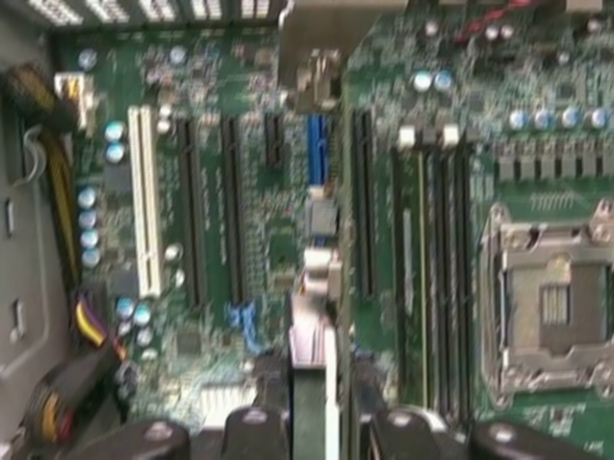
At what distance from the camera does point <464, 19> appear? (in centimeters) Around 27.3cm.
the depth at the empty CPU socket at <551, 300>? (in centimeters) I'd estimate 29.2cm.
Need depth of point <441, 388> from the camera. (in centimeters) About 29.1cm.
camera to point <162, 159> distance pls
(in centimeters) I'd estimate 26.5cm.
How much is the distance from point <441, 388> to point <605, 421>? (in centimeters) Roughly 9.0cm in a straight line.
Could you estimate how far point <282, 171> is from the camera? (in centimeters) 27.4cm from the camera.
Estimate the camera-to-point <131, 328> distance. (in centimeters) About 27.0cm.
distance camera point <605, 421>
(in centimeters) It's about 30.4cm away.
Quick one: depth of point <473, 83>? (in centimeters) Point <473, 83> sits about 27.9cm away.
